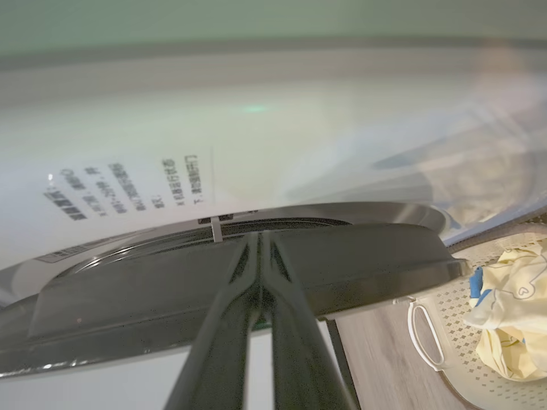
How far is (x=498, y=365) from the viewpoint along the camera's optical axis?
385 mm

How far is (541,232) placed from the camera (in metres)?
0.286

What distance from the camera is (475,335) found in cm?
42.3

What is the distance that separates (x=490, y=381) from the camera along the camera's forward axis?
15.69 inches

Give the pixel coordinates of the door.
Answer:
(127, 285)

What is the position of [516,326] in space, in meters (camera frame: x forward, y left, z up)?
(0.307, -0.270, -0.135)

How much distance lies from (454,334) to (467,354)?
3.2cm

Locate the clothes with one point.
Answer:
[543,307]

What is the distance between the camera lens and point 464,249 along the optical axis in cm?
37.3

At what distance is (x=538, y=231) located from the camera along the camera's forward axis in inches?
11.31

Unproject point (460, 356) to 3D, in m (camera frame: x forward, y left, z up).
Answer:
(0.440, -0.297, -0.242)

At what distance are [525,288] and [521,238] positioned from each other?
5.9cm

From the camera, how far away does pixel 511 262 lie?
0.335m

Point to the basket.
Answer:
(445, 319)

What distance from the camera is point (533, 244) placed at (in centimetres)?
30.0
